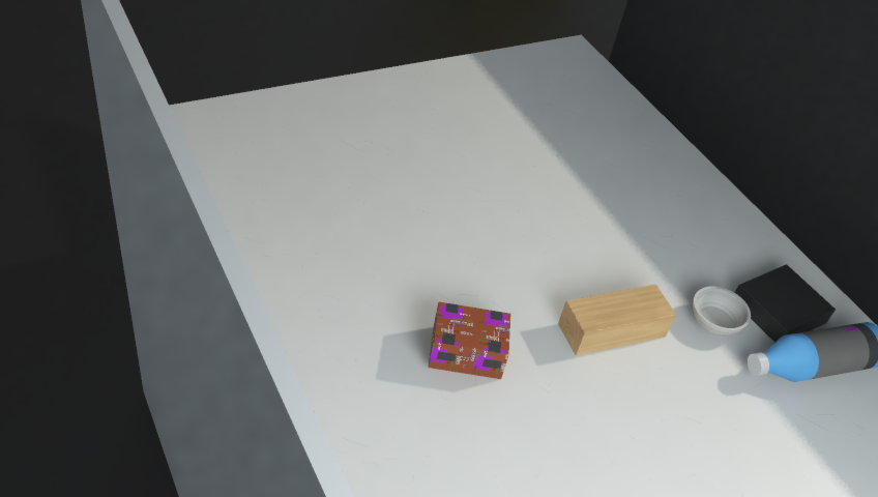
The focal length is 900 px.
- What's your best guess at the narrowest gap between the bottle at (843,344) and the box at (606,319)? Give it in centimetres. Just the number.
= 11.1
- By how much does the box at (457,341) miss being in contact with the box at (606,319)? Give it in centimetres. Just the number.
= 8.7
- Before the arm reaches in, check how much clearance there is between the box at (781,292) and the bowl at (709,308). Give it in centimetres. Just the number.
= 1.6
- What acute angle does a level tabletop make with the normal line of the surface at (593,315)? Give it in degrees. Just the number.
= 90
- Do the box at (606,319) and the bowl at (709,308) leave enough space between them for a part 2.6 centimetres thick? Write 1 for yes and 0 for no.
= 1
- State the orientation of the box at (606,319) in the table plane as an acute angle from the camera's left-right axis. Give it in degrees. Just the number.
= 20
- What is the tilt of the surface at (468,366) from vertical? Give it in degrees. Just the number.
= 0
